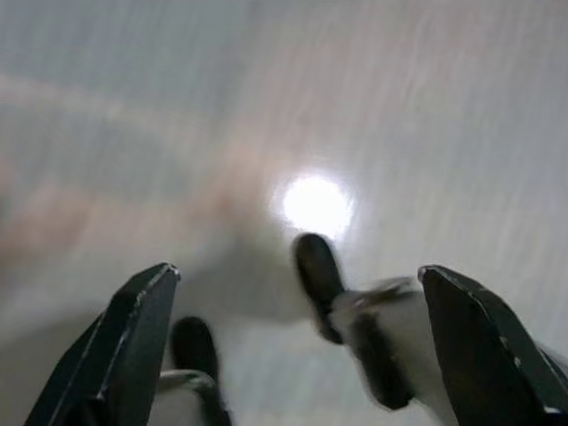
Input: From the camera, how far is the spot at (320, 227)?
Output: 64.4 cm from the camera.
Input: The spot at (304, 32) from the spot at (320, 227), distance?
Output: Just about 30.5 cm.
Input: How much is the distance from the spot at (441, 150) to the spot at (154, 241)?
Output: 46.9 cm
Input: What's the z-distance of the spot at (441, 150) from the camera?
Output: About 67.3 cm from the camera.
Input: From the camera's viewpoint, is the spot at (225, 234) closer in than the spot at (502, 417)? True or false?
Output: False
Input: How much is the distance from the spot at (502, 417) to the spot at (155, 150)?
Output: The distance is about 60.1 cm.
